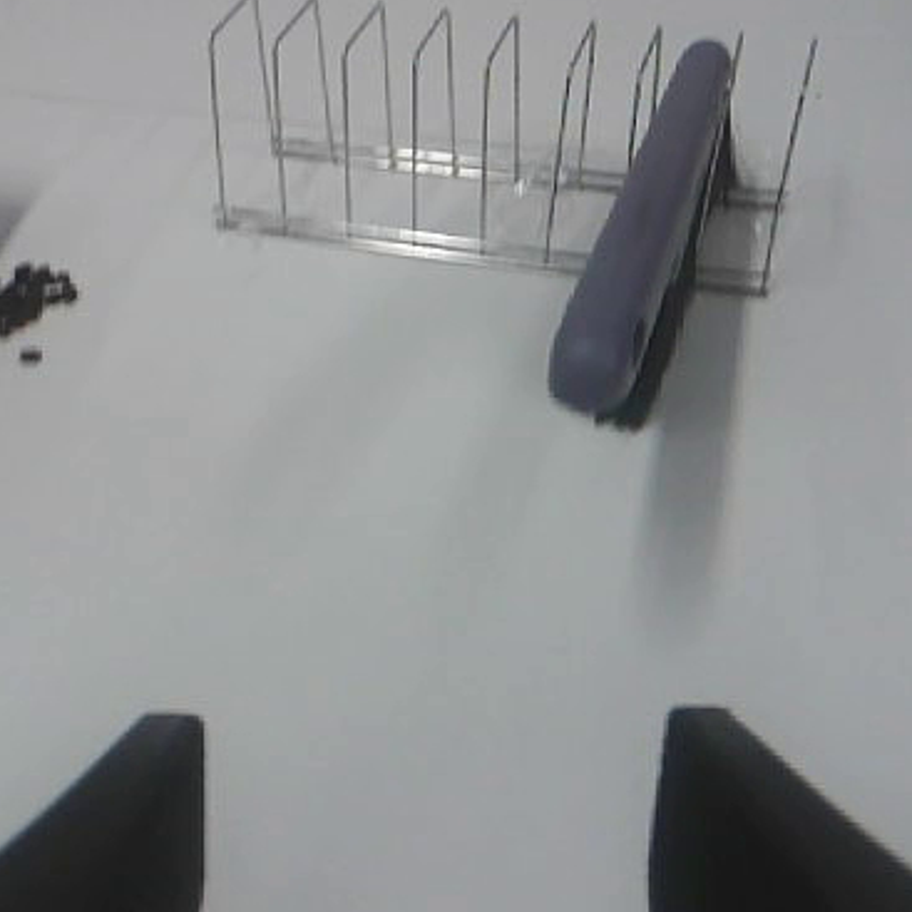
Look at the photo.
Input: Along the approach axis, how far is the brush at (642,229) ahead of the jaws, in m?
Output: Around 0.357 m.
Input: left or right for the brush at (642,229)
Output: Right.
